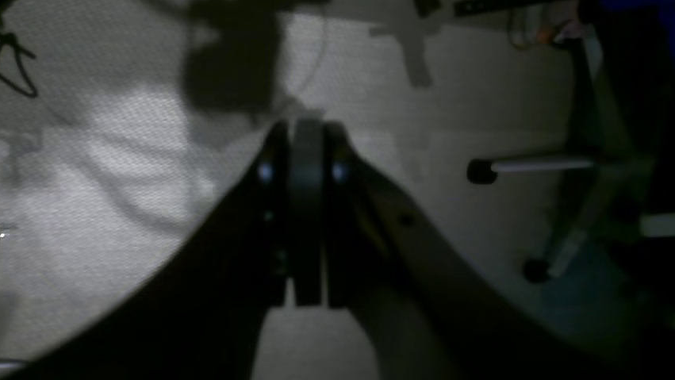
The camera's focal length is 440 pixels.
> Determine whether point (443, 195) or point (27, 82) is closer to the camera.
point (27, 82)
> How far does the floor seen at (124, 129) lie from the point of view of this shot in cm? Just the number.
78.6
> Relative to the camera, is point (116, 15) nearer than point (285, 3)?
Yes
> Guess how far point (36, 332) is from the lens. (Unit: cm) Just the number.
79.8
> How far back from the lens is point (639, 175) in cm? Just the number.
125.8
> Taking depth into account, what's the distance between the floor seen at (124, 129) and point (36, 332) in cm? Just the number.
42.1
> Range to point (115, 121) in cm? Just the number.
77.7
